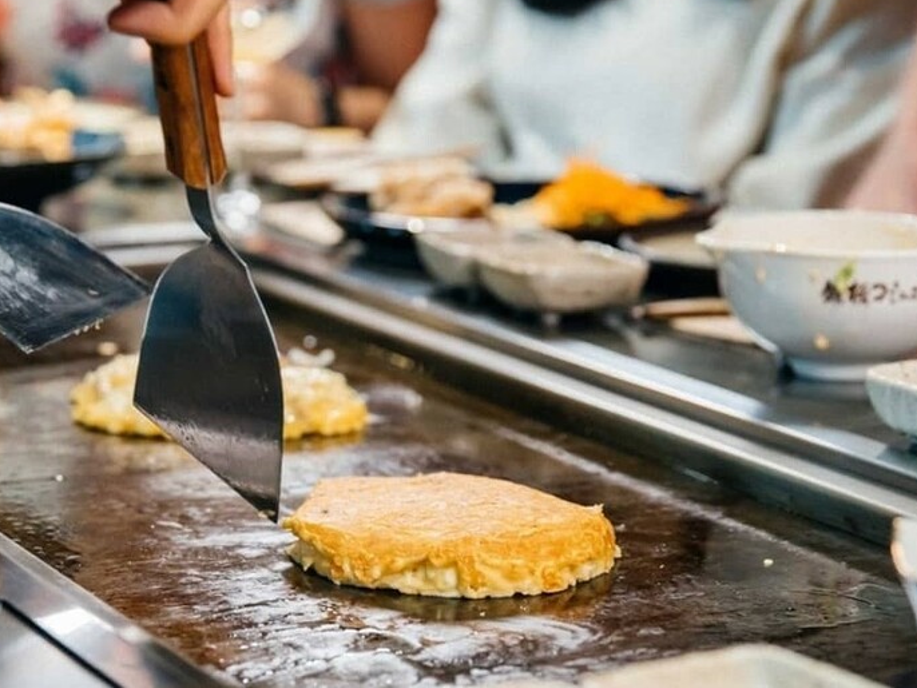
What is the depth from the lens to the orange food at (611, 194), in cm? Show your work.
Opposite edges: (536, 209), (690, 200)
True span across the view ≈ 9.3 cm
Apparent span = √((690 − 536)² + (209 − 200)²) = 154 px
Focal length ≈ 2520 px
Depth = focal length × true span ÷ apparent span = 2520 × 9.3 ÷ 154 = 152.2 cm
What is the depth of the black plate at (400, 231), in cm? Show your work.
Opposite edges: (342, 231), (714, 204)
True span across the view ≈ 22.0 cm
Apparent span = √((714 − 342)² + (231 − 204)²) = 373 px
Depth = focal length × true span ÷ apparent span = 2520 × 22.0 ÷ 373 = 148.6 cm
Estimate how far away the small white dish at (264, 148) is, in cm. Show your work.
Opposite edges: (223, 144), (306, 144)
True span across the view ≈ 6.9 cm
Apparent span = 306 − 223 = 83 px
Depth = focal length × true span ÷ apparent span = 2520 × 6.9 ÷ 83 = 209.5 cm
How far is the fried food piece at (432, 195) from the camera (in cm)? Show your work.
Opposite edges: (370, 195), (493, 195)
True span across the view ≈ 7.6 cm
Apparent span = 493 − 370 = 123 px
Depth = focal length × true span ÷ apparent span = 2520 × 7.6 ÷ 123 = 155.7 cm
